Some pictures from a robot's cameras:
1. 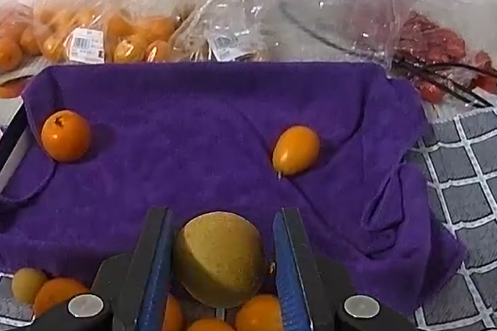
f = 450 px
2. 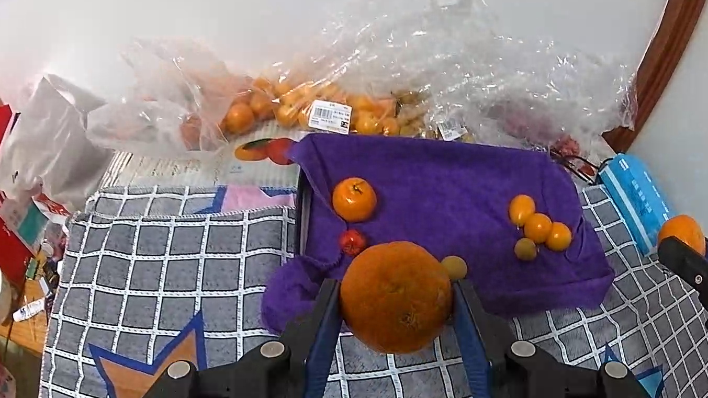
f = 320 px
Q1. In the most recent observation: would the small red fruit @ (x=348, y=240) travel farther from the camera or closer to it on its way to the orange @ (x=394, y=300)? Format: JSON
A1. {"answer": "closer"}

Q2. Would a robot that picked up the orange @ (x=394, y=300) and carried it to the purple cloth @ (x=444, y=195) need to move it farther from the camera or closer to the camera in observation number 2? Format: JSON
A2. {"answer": "farther"}

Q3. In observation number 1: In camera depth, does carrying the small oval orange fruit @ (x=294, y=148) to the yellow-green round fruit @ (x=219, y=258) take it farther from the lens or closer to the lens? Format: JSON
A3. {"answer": "closer"}

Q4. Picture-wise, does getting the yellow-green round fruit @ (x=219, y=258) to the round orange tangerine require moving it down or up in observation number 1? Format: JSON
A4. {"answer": "up"}

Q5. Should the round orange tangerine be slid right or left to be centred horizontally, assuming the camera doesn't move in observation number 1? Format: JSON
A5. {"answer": "right"}

